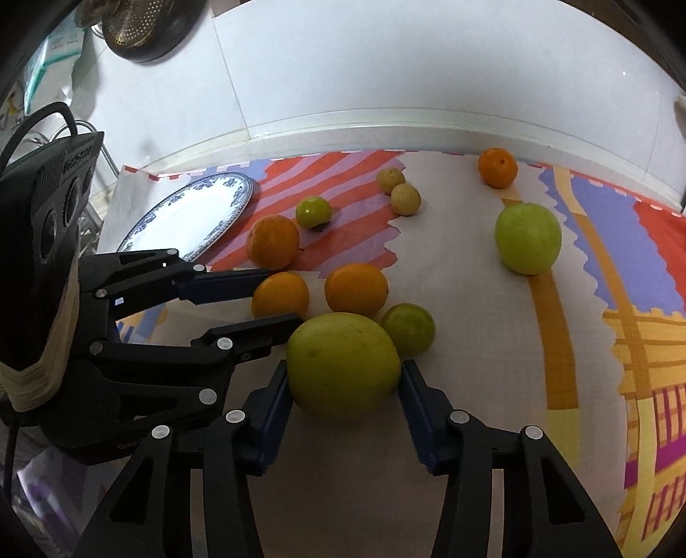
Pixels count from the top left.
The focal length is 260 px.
1. Is the spot at pixel <459, 437> nearer to the point the photo was taken from than the spot at pixel <318, 86>?
A) No
B) Yes
B
2. Estimate how far from the lens the spot at pixel <356, 412> is.
A) 9 millimetres
B) 95 millimetres
C) 44 millimetres
D) 20 millimetres
B
3. Next: depth of the spot at pixel <477, 98> minus depth of the spot at pixel <433, 349>.
A) 36 millimetres
B) 67 millimetres
B
4. Distance from camera to the spot at pixel <495, 184> minus distance to the spot at pixel <281, 302>: what is it?
A) 40 millimetres
B) 72 millimetres
C) 22 millimetres
B
5. I need the actual distance from the spot at pixel <459, 437> to the spot at pixel <433, 349>, not the on-screen one.
A) 46 millimetres
B) 74 millimetres
C) 29 millimetres
B
6. How far do you reckon the spot at pixel <318, 86> is from the spot at pixel <356, 412>?
A) 325 millimetres
B) 487 millimetres
C) 217 millimetres
D) 730 millimetres
A
7. The spot at pixel <495, 184> to the spot at pixel <477, 98>, how far?
A) 109 millimetres
B) 189 millimetres
C) 62 millimetres
A
